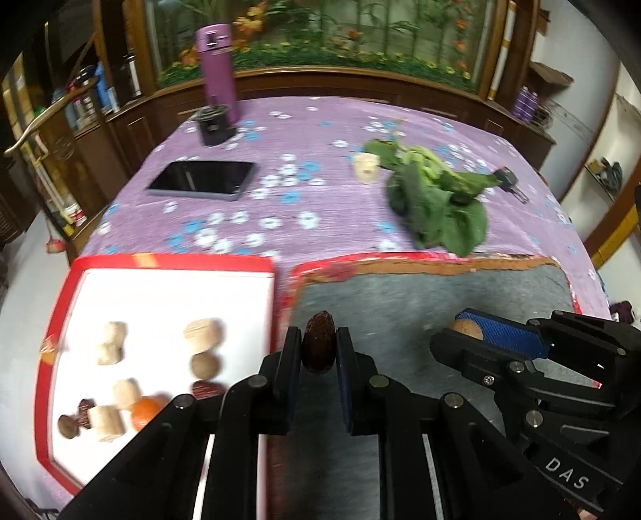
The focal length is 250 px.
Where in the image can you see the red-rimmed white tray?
(172, 262)

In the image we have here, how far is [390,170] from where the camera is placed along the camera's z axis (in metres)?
0.321

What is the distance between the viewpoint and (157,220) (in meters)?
0.262

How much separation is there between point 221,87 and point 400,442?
527 millimetres

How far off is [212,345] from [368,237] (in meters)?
0.178

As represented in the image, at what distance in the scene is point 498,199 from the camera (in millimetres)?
311

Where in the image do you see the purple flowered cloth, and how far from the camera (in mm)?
(321, 192), 288 mm

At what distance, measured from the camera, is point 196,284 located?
0.209 meters

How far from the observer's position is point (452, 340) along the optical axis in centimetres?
10.5

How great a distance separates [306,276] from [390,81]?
1.196m

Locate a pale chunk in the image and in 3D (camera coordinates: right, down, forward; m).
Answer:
(367, 168), at (0.062, -0.128, 0.287)

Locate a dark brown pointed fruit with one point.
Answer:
[317, 347]

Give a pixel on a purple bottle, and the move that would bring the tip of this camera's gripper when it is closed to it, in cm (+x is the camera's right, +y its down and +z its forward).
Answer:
(218, 68), offset (-17.9, -40.1, 17.7)

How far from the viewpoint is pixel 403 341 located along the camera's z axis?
0.602 feet

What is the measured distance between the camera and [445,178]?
23.3 cm

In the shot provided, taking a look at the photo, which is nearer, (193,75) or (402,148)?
(402,148)

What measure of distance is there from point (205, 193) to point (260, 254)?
0.126 meters

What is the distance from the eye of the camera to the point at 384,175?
313 millimetres

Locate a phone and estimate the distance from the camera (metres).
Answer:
[202,185], 0.285 metres

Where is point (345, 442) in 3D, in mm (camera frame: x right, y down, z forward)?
(19, 119, 140)

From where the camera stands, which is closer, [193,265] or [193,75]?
[193,265]

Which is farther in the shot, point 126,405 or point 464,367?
point 126,405

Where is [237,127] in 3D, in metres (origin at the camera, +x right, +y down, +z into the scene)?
(-0.144, -0.256, 0.373)
